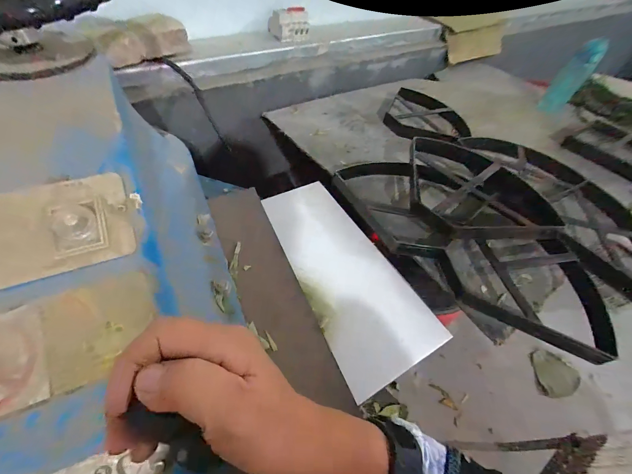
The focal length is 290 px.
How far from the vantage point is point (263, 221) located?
1.577 feet

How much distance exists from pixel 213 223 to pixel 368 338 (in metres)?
0.301

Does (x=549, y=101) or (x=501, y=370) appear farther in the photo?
(x=501, y=370)

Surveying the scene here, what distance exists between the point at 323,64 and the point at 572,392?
1.546 metres

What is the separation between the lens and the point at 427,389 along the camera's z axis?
48.88 inches

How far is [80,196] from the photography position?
0.293 m

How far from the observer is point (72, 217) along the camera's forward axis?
0.276 meters

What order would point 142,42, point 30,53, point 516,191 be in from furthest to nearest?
point 142,42
point 516,191
point 30,53

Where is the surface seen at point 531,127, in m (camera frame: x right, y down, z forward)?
(0.762, -0.387, 1.018)

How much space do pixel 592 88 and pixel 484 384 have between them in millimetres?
1141

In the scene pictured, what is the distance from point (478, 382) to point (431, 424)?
26.4 cm

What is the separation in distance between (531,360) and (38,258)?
1.567m

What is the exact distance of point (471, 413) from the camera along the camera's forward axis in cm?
115.3

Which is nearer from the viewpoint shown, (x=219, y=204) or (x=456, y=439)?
(x=219, y=204)

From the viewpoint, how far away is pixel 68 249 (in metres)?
0.274

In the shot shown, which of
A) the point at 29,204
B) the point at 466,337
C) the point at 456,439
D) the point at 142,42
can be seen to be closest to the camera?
the point at 29,204

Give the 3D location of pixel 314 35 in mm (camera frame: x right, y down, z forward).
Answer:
(-4, -601, 857)

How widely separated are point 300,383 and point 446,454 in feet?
0.562

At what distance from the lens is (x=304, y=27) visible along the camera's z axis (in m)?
0.836

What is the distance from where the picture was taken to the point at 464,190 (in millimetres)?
540

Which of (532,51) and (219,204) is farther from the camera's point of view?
(532,51)

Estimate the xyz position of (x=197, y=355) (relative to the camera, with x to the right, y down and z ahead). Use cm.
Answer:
(-6.2, 6.2, 14.9)

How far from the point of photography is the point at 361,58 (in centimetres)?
95.8
